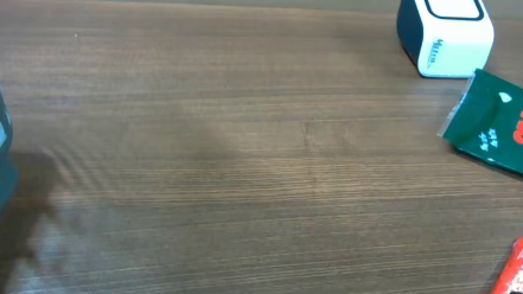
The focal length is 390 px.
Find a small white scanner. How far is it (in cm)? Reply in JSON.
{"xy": [445, 26], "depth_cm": 43.1}
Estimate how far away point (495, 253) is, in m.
0.287
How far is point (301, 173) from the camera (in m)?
0.326
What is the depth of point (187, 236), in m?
0.269
